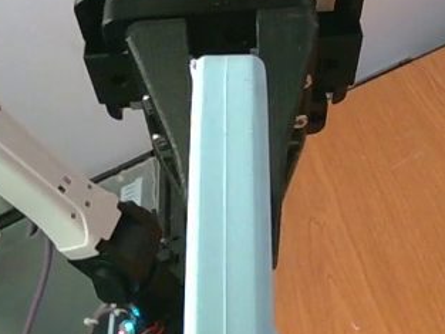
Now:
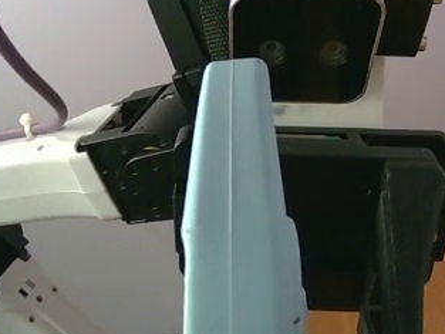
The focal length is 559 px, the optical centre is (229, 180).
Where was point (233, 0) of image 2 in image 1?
moved
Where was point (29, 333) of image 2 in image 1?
out of view
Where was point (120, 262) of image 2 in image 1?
[48, 91]
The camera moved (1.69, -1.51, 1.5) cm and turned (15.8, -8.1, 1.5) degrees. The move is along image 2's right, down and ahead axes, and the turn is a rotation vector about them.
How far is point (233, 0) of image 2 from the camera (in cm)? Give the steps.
Same point in image 1: it moved, so can't triangulate
Estimated depth ≈ 16.0 cm
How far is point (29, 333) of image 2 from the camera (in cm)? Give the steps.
Same point in image 1: out of view, so can't triangulate
Estimated depth ≈ 45.7 cm
